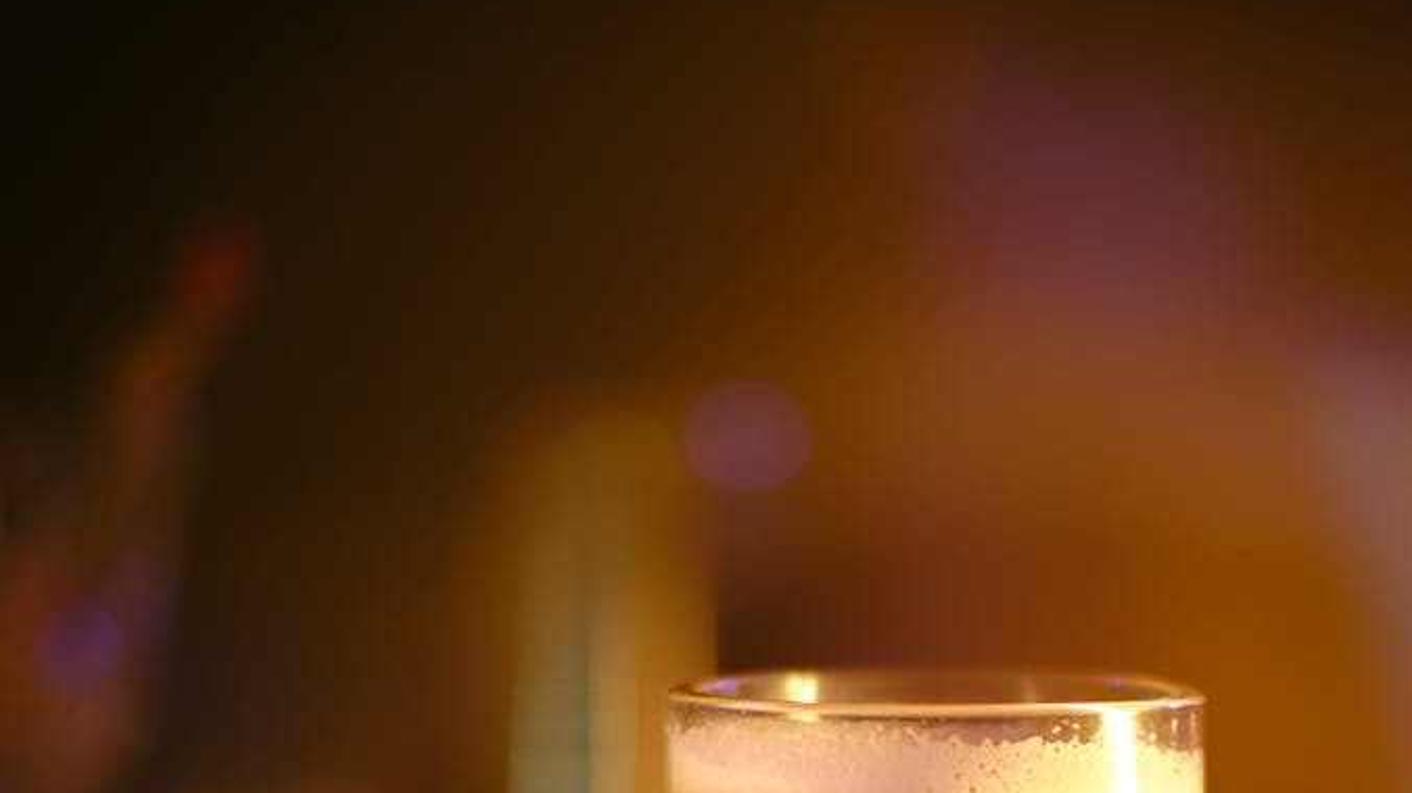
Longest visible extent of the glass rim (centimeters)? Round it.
8
